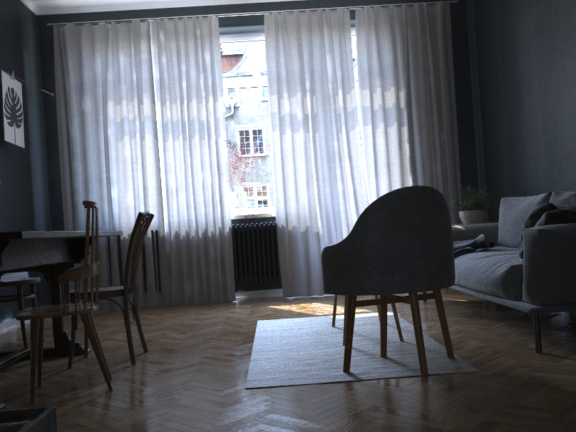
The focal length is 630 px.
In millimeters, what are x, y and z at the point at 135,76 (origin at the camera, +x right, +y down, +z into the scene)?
(-1488, -1356, 6180)

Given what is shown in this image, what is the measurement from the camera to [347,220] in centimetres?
608

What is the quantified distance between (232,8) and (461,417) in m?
5.19

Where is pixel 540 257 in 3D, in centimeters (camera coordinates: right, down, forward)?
(117, 19, 293)

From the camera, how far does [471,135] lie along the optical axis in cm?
637

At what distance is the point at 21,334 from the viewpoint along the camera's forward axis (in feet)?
15.8

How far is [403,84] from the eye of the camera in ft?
20.3

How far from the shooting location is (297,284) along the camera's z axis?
20.1ft

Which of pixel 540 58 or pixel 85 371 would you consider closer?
pixel 85 371

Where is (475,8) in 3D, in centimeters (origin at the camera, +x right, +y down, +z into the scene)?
(182, -201, 616)

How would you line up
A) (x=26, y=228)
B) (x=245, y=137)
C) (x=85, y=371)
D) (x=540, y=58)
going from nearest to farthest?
(x=85, y=371)
(x=540, y=58)
(x=26, y=228)
(x=245, y=137)

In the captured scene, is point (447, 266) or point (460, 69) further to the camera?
point (460, 69)

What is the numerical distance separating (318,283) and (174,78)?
2.42m

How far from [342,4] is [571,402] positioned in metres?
5.05

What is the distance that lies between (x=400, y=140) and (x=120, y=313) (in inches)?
122

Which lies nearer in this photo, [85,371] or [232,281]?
[85,371]

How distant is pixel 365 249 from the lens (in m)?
2.71

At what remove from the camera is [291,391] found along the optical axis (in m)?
2.58

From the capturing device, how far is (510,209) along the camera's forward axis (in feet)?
15.1

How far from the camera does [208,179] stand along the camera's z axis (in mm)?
6118

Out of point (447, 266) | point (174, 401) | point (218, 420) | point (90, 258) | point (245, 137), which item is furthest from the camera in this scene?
point (245, 137)

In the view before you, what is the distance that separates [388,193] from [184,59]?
4.03 meters

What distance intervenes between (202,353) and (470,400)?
172 centimetres
